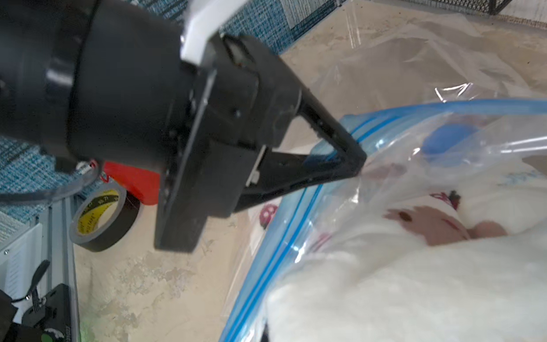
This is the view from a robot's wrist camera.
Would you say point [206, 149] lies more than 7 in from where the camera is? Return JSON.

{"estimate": false}

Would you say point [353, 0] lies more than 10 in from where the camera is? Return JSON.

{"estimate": true}

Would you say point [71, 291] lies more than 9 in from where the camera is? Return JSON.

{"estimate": true}

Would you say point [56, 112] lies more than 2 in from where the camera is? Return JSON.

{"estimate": true}

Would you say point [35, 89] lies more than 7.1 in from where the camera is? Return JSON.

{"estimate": false}

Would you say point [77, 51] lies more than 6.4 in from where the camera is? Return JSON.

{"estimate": false}

